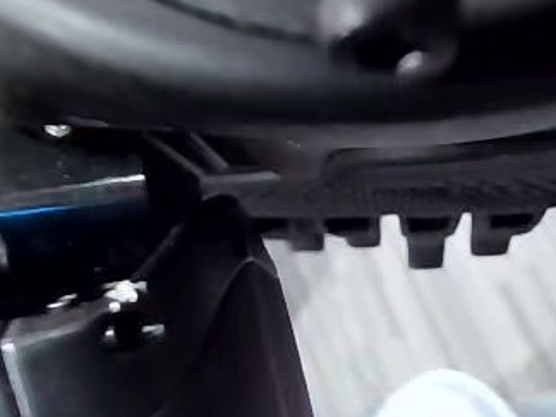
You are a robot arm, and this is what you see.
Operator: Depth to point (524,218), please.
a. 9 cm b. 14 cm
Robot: a
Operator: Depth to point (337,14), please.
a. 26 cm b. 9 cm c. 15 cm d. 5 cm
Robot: d
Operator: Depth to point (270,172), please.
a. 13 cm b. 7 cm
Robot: b
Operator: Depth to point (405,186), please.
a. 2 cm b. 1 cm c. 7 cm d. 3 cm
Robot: c
